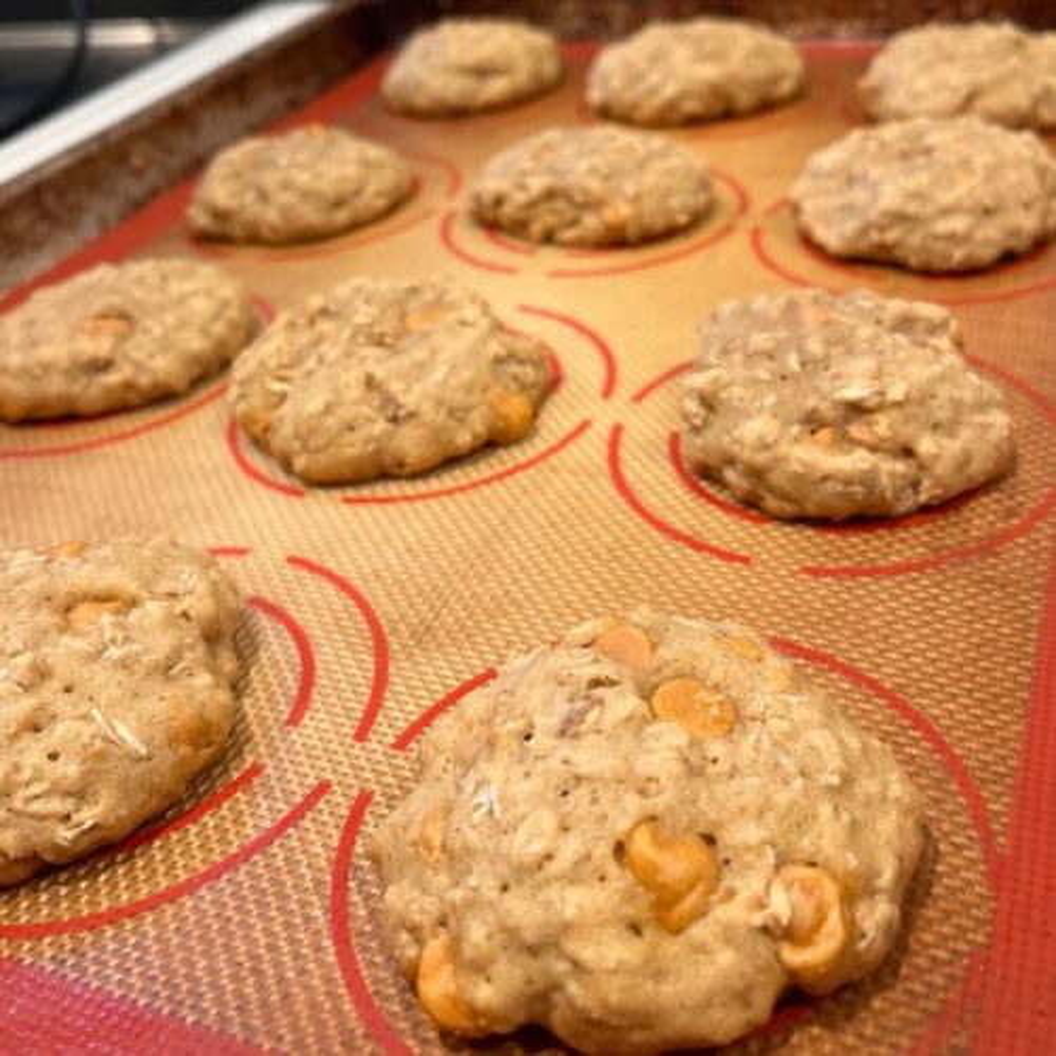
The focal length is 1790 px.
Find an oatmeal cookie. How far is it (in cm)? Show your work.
Pixel: (387, 381)
Edges: (235, 398), (545, 364)
Size in the image = sqrt((545 - 235)**2 + (398 - 364)**2) = 312 px
Real size ~ 6.2 cm
Distance from the camera = focal length * real size / size in the image = 1790 * 6.2 / 312 = 35.6 cm
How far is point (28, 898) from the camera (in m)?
0.280
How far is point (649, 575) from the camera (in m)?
0.321
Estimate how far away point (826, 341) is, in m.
0.339
